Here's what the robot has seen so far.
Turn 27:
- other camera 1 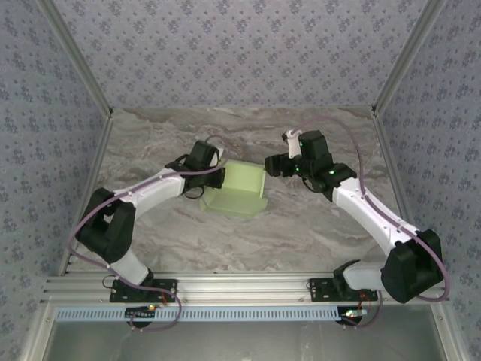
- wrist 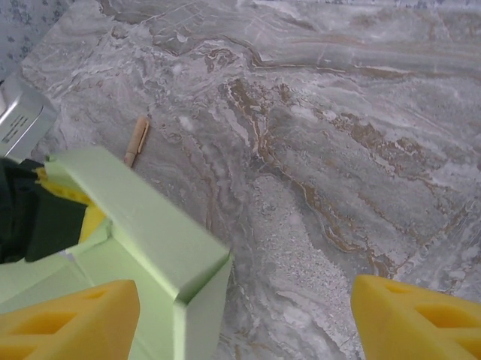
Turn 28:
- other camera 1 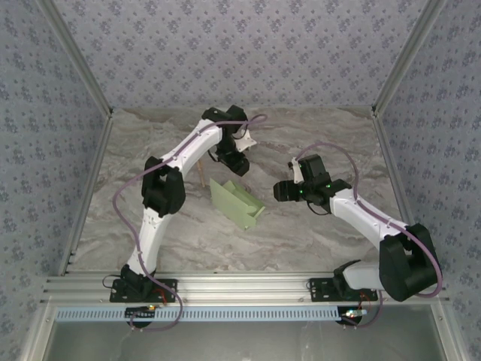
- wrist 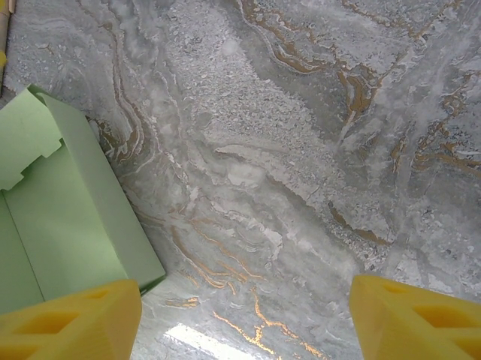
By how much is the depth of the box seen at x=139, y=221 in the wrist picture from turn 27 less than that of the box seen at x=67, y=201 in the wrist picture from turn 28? 0.059 meters.
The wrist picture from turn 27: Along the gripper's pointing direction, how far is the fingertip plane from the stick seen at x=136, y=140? Around 0.314 meters.
